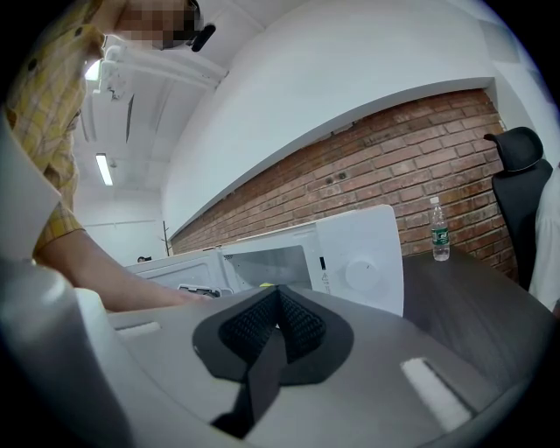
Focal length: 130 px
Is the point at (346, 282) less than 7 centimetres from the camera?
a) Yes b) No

b

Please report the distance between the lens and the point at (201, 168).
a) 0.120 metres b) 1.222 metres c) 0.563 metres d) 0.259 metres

b

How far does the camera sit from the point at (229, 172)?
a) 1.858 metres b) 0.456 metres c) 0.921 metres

c

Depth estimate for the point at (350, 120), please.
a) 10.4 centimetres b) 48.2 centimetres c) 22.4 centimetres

b

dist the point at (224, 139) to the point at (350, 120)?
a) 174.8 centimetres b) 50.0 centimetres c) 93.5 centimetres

c

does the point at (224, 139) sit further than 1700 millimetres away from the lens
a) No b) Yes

a

